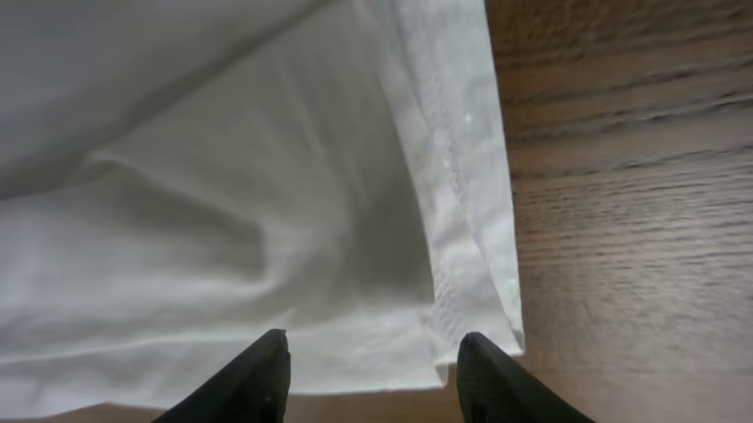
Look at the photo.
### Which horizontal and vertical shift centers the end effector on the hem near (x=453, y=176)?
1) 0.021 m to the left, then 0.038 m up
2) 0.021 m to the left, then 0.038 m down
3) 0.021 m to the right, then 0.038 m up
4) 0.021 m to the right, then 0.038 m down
3)

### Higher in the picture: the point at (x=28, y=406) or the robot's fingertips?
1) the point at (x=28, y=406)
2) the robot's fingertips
2)

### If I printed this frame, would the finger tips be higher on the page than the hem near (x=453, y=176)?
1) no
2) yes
1)

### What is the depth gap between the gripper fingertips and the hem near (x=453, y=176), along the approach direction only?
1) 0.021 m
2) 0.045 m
1)

